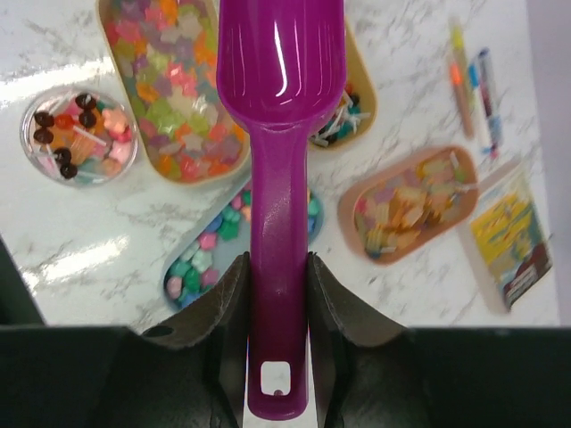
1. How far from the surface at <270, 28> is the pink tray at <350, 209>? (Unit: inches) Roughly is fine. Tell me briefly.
Around 11 inches.
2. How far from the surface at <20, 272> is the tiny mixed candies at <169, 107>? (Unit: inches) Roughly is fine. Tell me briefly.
Around 8 inches.
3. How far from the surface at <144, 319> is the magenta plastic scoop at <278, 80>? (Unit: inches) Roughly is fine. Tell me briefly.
Around 13 inches.
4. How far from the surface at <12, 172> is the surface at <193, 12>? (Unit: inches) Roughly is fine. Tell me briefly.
Around 9 inches.
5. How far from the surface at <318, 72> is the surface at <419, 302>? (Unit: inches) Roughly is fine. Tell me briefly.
Around 17 inches.
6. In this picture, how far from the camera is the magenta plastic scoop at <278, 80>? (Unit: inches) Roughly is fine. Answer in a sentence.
It's about 6 inches away.
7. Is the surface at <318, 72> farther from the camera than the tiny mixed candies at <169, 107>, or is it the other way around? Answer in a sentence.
I think the tiny mixed candies at <169, 107>.
